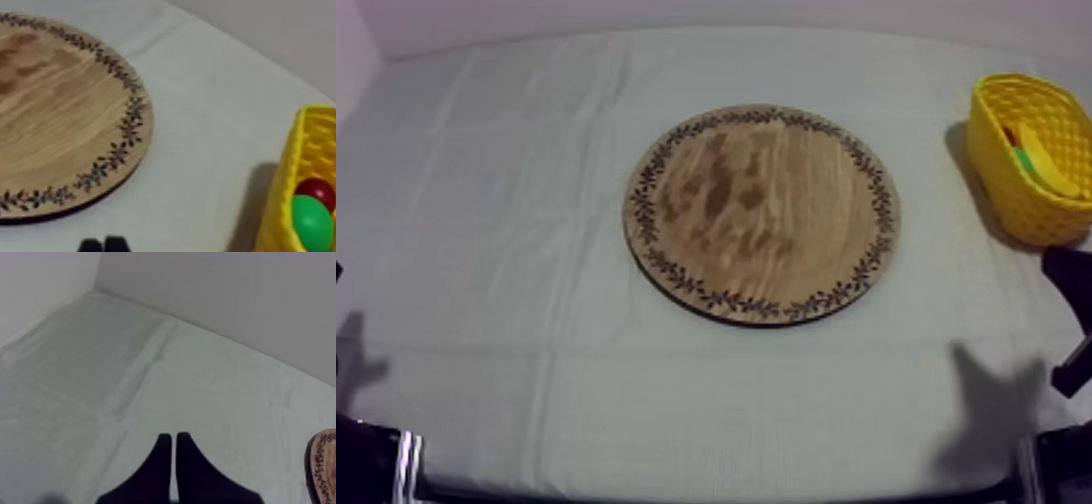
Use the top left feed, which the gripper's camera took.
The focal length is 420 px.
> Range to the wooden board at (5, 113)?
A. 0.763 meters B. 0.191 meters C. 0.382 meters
C.
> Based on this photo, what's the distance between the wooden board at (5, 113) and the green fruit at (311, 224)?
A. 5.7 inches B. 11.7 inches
B.
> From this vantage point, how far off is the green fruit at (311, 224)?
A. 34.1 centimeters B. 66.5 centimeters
A.
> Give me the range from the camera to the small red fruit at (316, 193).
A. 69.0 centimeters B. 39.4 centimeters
B.
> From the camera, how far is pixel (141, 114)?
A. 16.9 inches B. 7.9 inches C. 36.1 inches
A.
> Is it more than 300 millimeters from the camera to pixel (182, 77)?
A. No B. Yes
B.
